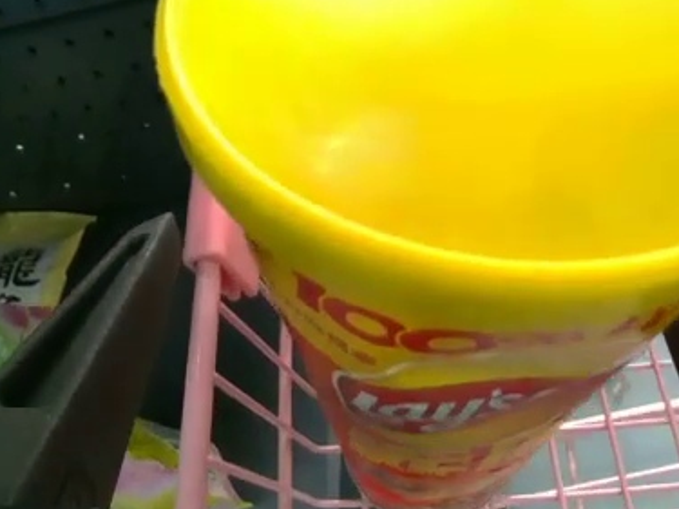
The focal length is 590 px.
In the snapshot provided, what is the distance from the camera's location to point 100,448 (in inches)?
3.29

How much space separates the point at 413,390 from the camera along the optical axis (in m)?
0.065

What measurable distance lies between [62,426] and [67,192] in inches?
16.16

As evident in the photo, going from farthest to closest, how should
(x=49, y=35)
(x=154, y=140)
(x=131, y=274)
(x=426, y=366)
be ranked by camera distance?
(x=154, y=140), (x=49, y=35), (x=131, y=274), (x=426, y=366)

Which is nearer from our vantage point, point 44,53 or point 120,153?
point 44,53

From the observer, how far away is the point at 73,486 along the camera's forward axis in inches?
2.99

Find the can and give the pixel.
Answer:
(507, 292)

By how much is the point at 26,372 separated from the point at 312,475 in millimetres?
281

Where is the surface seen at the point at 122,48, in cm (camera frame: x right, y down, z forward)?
(-11.7, -11.1, 32.1)

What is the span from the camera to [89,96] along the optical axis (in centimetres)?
35.3

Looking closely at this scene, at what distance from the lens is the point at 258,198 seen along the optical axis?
0.046m

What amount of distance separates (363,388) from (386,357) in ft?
0.044

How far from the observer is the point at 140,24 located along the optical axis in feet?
1.006

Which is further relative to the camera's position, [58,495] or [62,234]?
[62,234]

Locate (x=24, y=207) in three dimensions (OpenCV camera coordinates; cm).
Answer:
(-24.1, -3.6, 45.8)

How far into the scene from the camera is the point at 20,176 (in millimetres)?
427

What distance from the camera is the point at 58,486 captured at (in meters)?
0.072

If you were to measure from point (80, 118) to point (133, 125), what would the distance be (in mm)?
32
